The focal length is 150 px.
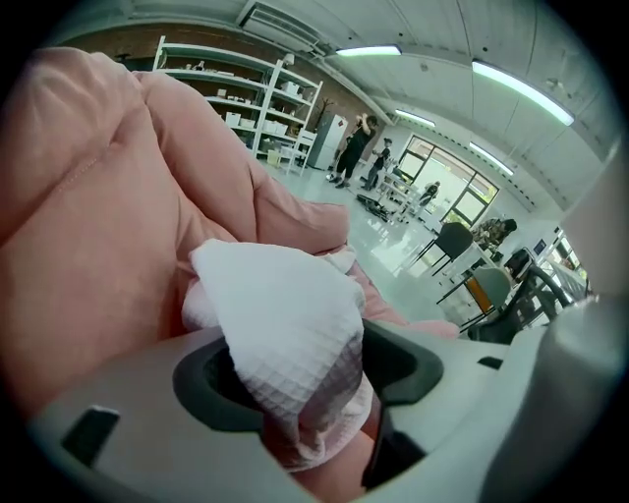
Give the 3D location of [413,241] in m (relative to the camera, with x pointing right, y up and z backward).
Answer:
(2.140, 0.150, -2.836)

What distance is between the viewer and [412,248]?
253.0 centimetres

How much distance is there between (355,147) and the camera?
9.227ft

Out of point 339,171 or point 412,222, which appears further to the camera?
point 412,222

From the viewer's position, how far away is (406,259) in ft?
6.76

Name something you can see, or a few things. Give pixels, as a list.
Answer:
- seat (88, 215)
- waffle-weave cloth (285, 324)

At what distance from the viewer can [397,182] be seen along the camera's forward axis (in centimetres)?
290.8

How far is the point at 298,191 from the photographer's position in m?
2.39

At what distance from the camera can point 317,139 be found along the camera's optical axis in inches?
146.03

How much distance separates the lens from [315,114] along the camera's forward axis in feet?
10.92

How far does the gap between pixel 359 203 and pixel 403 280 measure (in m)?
2.02

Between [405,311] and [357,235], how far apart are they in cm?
113.3

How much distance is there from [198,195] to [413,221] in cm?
536.0

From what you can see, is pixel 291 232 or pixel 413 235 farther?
pixel 413 235

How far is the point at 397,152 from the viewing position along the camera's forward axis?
4924 mm

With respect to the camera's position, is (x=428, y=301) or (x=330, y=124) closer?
(x=428, y=301)

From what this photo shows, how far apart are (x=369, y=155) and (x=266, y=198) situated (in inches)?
272.60

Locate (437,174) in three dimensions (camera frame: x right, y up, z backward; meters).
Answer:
(4.602, 2.729, -4.213)
